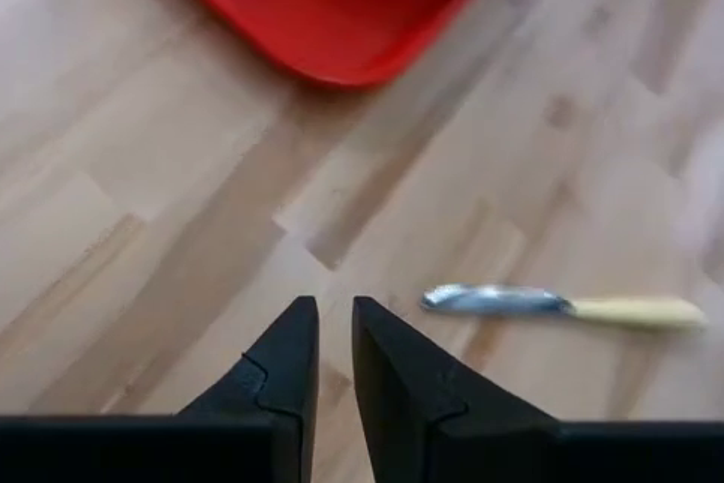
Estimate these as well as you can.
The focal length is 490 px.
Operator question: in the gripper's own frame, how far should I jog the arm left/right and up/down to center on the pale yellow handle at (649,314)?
Right: 8.7 in; down: 3.9 in
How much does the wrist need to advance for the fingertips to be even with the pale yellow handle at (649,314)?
7.3 in
